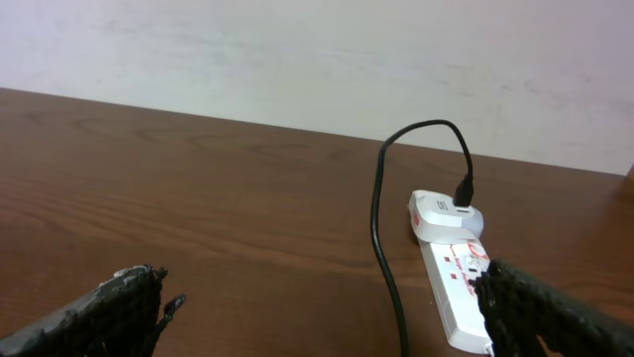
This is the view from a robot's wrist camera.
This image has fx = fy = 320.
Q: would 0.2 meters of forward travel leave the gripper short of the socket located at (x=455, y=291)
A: no
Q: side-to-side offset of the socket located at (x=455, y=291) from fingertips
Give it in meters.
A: right 0.126 meters
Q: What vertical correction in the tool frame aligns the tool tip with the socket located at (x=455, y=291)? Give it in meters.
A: down 0.142 meters
